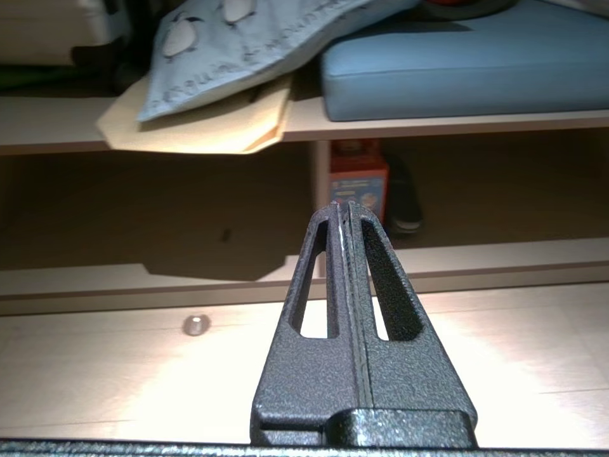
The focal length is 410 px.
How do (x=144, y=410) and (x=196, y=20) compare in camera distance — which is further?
(x=144, y=410)

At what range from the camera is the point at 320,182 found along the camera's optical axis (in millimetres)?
732

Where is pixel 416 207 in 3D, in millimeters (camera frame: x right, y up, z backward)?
(261, 51, -968)

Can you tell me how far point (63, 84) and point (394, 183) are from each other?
743 mm

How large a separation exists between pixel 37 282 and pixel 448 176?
3.483 ft

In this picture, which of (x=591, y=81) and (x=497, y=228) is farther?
(x=497, y=228)

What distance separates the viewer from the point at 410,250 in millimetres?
952

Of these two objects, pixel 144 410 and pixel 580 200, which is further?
pixel 580 200

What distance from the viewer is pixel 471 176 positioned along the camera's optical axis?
1.153 metres

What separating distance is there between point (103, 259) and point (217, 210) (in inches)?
11.53

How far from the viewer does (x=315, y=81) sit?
772mm

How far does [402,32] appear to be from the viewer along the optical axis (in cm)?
69.9

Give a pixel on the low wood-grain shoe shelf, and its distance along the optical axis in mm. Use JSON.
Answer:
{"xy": [89, 216], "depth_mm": 1074}

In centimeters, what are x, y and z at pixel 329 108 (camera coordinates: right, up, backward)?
(4.0, 19.3, -66.9)

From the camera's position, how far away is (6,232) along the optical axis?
1.041 metres

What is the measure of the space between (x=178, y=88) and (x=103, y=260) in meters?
0.497

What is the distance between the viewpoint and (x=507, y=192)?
1093mm

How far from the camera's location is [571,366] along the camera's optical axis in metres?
0.805
